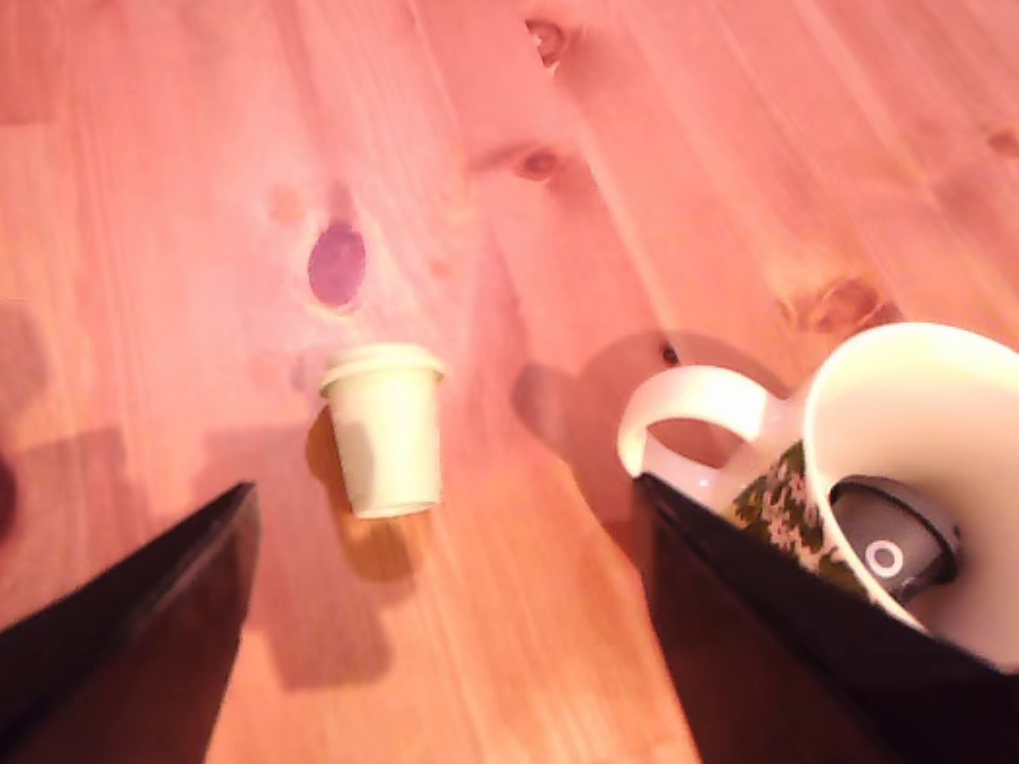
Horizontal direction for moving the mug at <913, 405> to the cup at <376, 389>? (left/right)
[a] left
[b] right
a
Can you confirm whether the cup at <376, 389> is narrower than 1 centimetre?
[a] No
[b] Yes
a
